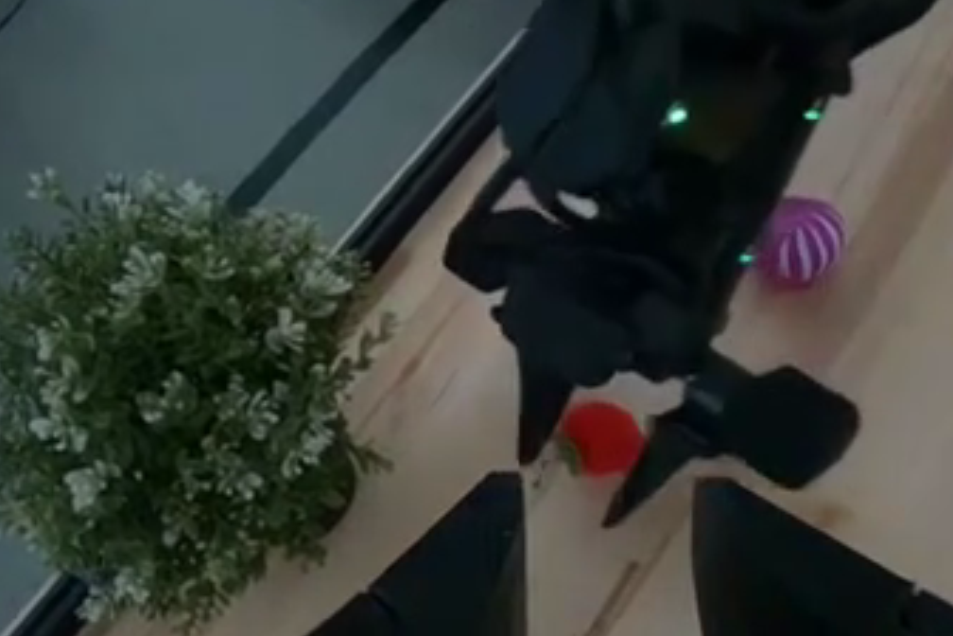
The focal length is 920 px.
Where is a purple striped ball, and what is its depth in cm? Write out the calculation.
Location: (806, 231)
Edges: (782, 285), (822, 204)
Size in pixels = sqrt((822 - 782)^2 + (285 - 204)^2) = 90 px
Actual size ≈ 4.7 cm
Depth = focal length * actual size / size in pixels = 920 * 4.7 / 90 = 48.0 cm
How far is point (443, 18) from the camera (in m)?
2.022
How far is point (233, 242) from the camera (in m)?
0.381
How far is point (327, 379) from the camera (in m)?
0.370
